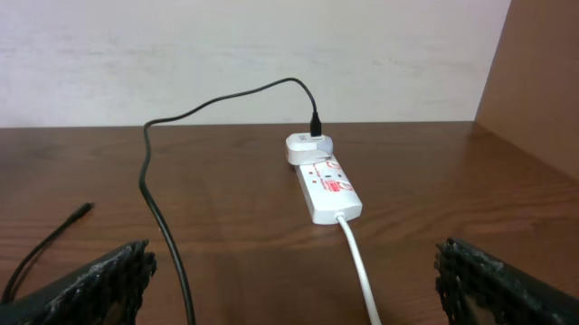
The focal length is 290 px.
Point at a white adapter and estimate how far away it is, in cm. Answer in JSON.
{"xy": [332, 199], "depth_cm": 35.3}
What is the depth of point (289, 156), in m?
0.428
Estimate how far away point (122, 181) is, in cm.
42.2
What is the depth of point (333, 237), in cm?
33.4
